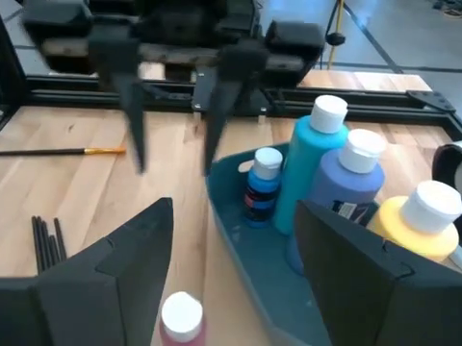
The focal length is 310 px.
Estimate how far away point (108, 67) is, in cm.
18.3
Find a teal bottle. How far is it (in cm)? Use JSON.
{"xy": [320, 131], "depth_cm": 27.1}
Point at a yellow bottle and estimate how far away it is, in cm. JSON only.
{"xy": [414, 219], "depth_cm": 19.5}
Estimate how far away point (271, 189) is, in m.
0.322
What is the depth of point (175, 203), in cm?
38.9
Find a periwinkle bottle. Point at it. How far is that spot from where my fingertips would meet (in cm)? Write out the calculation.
Where the fingertips would meet: pixel (239, 228), depth: about 10.9 cm
Periwinkle bottle: pixel (349, 176), depth: about 23.4 cm
Ahead = object depth - fingertip depth = 23.4 - 10.9 = 12.5 cm
Right of the fingertips: about 9.6 cm
Down from the fingertips: about -1.8 cm
Distance = sqrt(ahead^2 + right^2 + down^2) = sqrt(12.5^2 + 9.6^2 + (-1.8)^2) = 15.9 cm
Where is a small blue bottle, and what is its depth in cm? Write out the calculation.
Position in the image: (264, 173)
Opposite edges: (247, 185), (277, 189)
Apparent size = sqrt((277 - 247)^2 + (189 - 185)^2) = 30 px
Real size: about 3.2 cm
Depth = focal length * real size / apparent size = 310 * 3.2 / 30 = 33.1 cm
